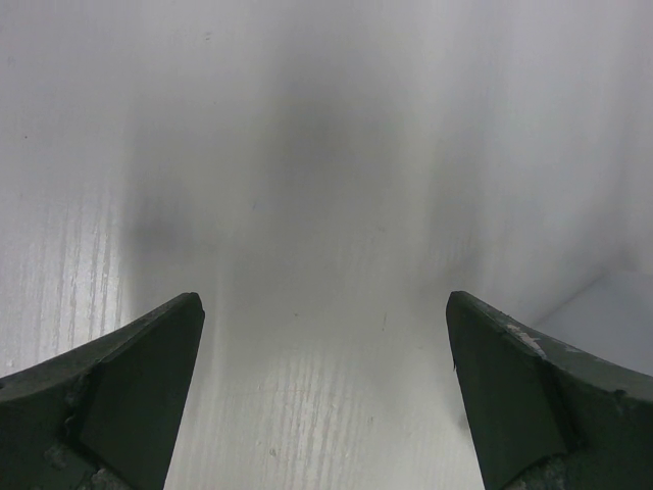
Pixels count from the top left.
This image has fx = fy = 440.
Pixel (270, 92) lies at roughly 6.7 inches from the camera.
Checking pixel (16, 132) against pixel (102, 383), the one with less depth is pixel (102, 383).
The 3D distance between pixel (271, 164) and pixel (16, 132) comes to 3.5 inches.
Pixel (532, 100) is at a depth of 7.9 inches.
